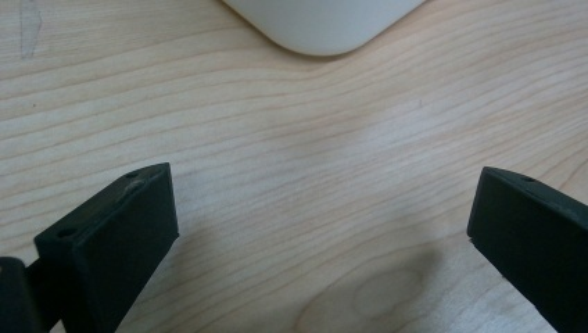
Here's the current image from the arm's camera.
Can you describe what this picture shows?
Two dark gripper fingers reach in from the left and right over a light wood-grain surface, with the rounded end of a smooth white object at the top edge.
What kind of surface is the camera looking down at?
It is a flat, pale surface with a wood-grain pattern.
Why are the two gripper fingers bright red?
The gripper fingers aren't red; they are black.
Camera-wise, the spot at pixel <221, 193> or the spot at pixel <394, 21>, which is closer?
The spot at pixel <221, 193> is the nearer one.
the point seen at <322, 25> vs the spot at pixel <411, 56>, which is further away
the spot at pixel <411, 56>
